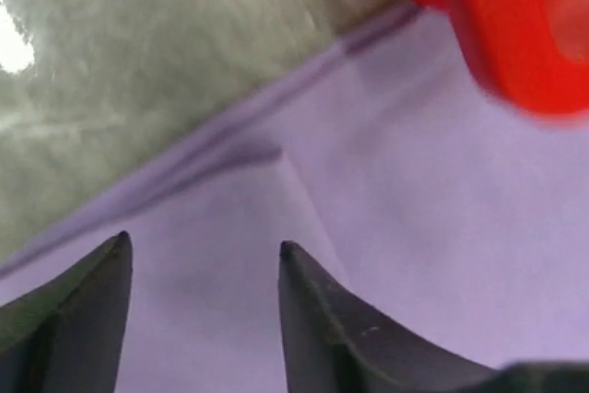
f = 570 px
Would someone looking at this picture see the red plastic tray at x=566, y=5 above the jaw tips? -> yes
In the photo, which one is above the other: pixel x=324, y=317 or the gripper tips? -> the gripper tips
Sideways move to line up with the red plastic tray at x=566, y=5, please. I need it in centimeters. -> right: 9.6cm
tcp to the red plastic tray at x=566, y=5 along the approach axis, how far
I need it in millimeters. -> 51mm
